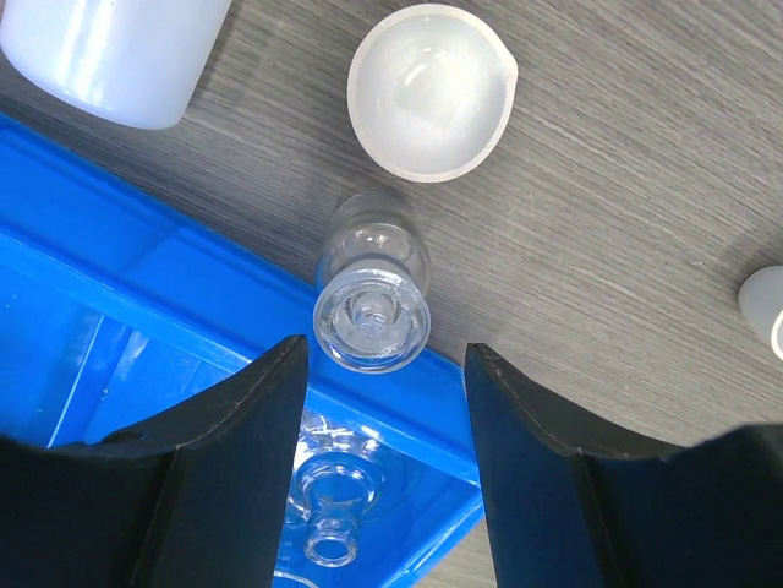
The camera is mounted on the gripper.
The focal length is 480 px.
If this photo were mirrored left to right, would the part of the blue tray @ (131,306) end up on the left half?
no
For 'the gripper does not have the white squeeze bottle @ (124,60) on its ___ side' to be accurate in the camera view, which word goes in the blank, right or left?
right
